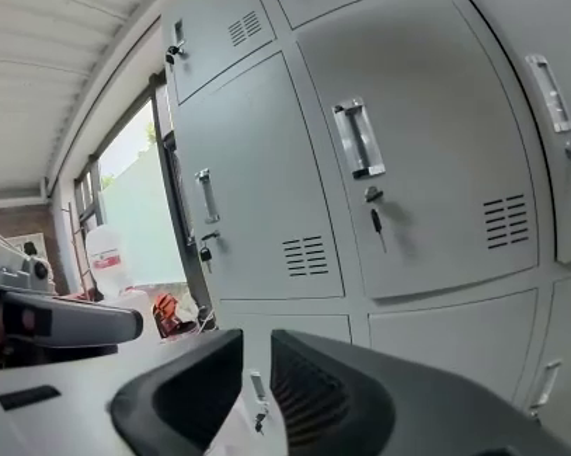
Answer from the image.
**Of pixel (213, 173) and pixel (421, 70), which sits deeper in the scene?
A: pixel (421, 70)
B: pixel (213, 173)**
B

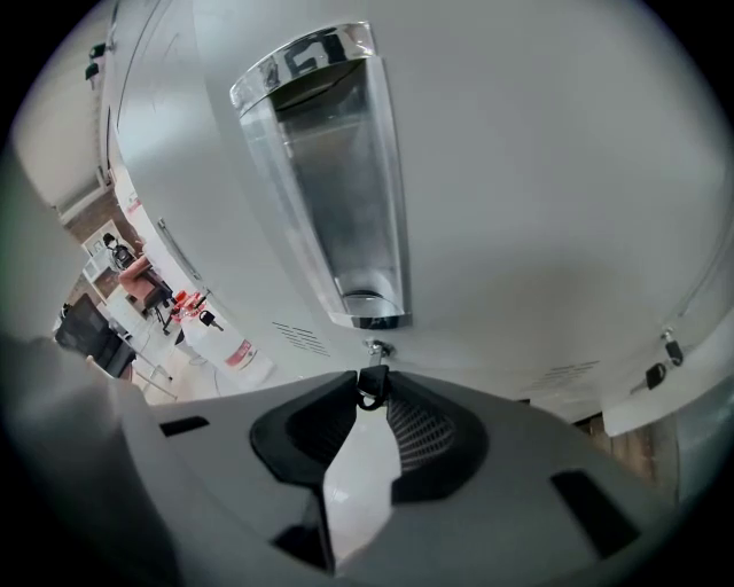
**Of pixel (427, 288) and pixel (289, 349), which sits deeper in the scene?
A: pixel (289, 349)
B: pixel (427, 288)**
A

